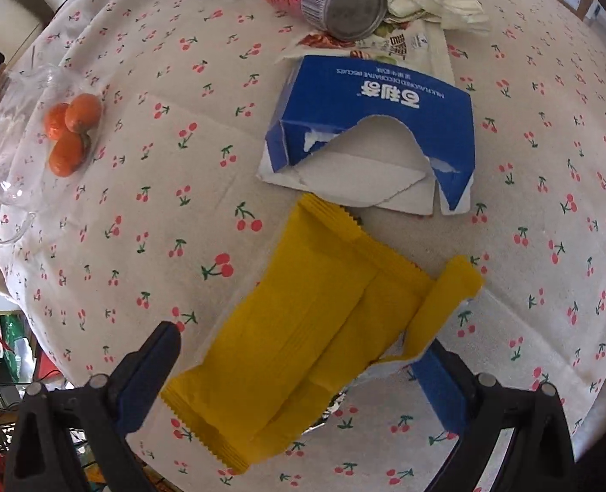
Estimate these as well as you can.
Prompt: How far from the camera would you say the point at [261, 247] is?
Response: about 12.5cm

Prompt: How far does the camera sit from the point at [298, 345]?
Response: about 8.8cm

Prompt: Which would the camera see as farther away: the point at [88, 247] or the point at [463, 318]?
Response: the point at [88, 247]

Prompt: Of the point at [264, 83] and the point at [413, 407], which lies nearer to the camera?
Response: the point at [413, 407]

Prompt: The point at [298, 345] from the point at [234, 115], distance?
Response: about 12.8cm

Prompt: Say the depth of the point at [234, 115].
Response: about 13.8cm

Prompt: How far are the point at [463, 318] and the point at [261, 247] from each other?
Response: about 10.4cm

